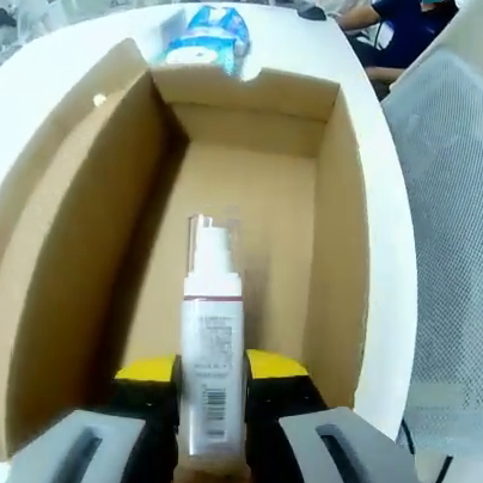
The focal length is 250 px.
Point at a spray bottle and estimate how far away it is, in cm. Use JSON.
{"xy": [212, 341], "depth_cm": 10.2}
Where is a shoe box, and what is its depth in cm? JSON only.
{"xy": [60, 304], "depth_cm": 12.1}
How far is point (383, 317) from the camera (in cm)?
16.6
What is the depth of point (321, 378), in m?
0.114
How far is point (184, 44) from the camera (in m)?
0.286
